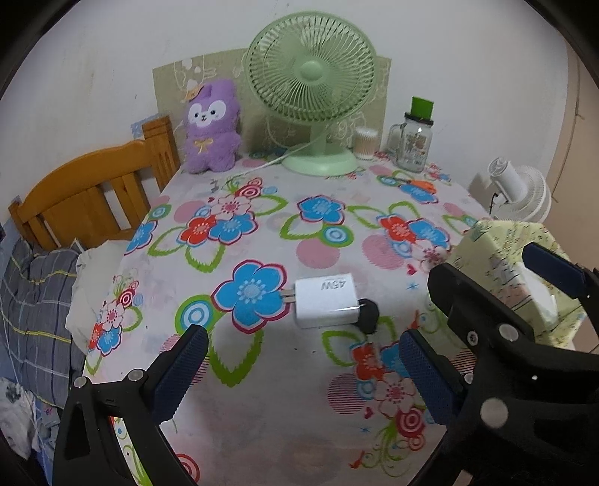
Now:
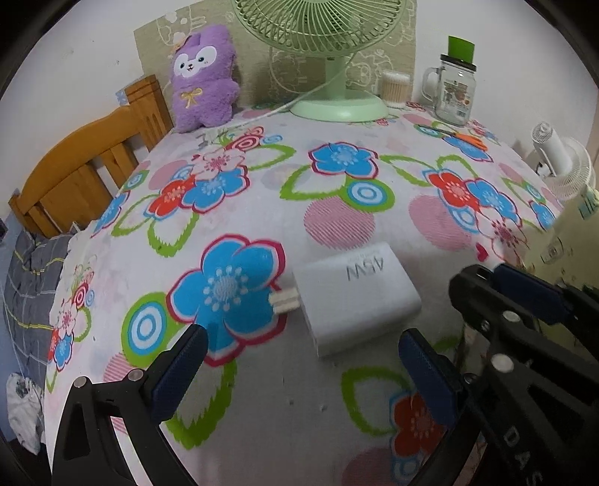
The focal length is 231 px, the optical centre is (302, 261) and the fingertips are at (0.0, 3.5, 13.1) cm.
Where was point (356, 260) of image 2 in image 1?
[328, 280]
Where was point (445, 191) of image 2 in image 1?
[390, 230]
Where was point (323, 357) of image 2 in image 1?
[311, 325]
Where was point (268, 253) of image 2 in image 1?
[276, 271]
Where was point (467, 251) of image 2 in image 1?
[400, 269]
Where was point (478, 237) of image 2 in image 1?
[410, 260]
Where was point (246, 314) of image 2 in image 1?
[266, 304]
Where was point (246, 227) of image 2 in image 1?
[259, 255]
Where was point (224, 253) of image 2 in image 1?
[247, 271]
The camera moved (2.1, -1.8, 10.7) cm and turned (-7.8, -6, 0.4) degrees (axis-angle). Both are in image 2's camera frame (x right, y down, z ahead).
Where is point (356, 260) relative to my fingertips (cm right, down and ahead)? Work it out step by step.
Match in image 1: (328, 280)
Lens distortion: too large to triangulate
Depth ≈ 11.2 cm
Right of the camera = (x − centre x) × depth / focal length = (356 − 302) × 11.2 / 231 = 2.6 cm
Down from the camera = (y − centre y) × depth / focal length = (260 − 261) × 11.2 / 231 = 0.0 cm
Offset = (right, down, depth) − fingertips = (2.6, 0.0, 11.2) − (0.0, 3.5, 13.1) = (2.6, -3.5, -1.9) cm
Between the fingers? no
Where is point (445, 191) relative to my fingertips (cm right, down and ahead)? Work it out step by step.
Match in image 1: (390, 230)
Lens distortion: too large to triangulate
Depth ≈ 18.6 cm
Right of the camera ≈ 14.0 cm
Down from the camera ≈ -6.9 cm
Offset = (right, down, depth) − fingertips = (14.0, -6.9, 18.6) − (0.0, 3.5, 13.1) = (14.0, -10.4, 5.5) cm
Between the fingers? no
